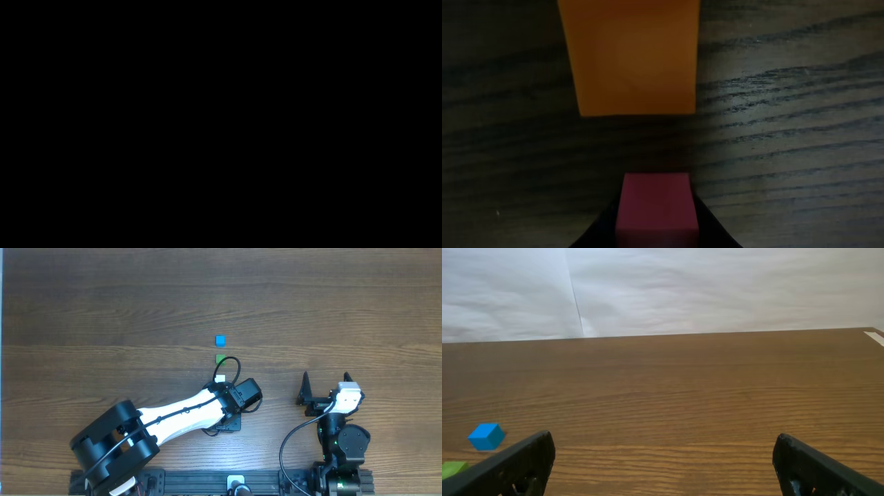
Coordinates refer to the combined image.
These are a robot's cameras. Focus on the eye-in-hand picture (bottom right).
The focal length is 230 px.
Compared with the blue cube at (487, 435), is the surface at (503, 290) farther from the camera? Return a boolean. True
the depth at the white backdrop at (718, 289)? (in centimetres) Somewhere near 56.6 cm.
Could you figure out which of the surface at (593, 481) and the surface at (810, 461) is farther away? Probably the surface at (593, 481).
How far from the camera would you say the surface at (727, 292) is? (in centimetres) It's 56.9 cm away.
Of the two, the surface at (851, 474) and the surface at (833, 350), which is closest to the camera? The surface at (851, 474) is nearer.
